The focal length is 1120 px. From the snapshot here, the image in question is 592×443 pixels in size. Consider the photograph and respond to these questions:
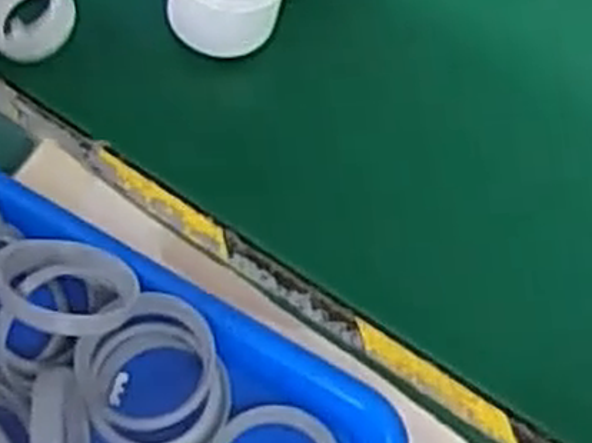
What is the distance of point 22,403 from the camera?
0.483m

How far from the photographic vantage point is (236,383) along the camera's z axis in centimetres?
50.1

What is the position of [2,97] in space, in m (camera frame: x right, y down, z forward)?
(-0.153, -0.064, 0.571)

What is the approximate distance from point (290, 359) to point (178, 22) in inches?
7.61

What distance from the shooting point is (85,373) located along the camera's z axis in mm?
477

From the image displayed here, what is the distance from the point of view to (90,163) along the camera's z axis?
0.558 metres

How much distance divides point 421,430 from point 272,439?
0.068 metres

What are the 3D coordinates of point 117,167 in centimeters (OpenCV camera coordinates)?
(-9.0, -2.7, 56.3)

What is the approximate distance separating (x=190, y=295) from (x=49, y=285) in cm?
6.3

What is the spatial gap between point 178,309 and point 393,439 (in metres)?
0.110

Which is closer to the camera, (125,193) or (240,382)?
(240,382)

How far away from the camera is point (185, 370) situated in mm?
518

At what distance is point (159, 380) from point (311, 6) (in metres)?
0.277

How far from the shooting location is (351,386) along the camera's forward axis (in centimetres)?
49.4

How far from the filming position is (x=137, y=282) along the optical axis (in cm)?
49.2

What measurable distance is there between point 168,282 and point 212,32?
148 millimetres

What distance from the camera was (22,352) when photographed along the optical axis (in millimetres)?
491

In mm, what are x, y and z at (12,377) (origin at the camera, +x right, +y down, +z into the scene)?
(-124, 68, 486)

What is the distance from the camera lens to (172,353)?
0.516 m
